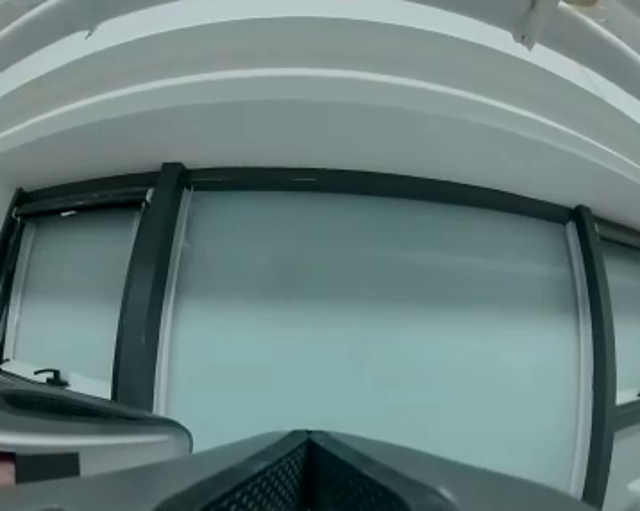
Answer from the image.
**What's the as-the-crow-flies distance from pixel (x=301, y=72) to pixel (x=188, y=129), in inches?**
14.4

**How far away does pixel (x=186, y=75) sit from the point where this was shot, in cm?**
73.6

